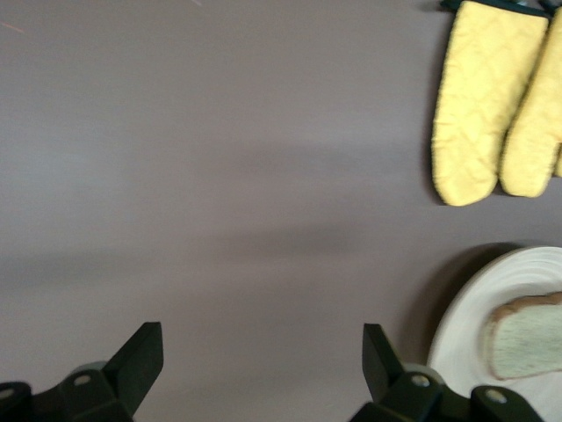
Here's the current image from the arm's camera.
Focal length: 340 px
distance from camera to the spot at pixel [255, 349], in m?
The spot at pixel [255, 349] sits about 0.381m away.
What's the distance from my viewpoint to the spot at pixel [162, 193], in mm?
The spot at pixel [162, 193] sits about 329mm away.
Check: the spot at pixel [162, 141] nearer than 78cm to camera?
Yes.
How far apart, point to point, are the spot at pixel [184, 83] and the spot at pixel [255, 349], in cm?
28.8cm or so.
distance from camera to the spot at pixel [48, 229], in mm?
306mm.
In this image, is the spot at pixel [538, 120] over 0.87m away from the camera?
No.
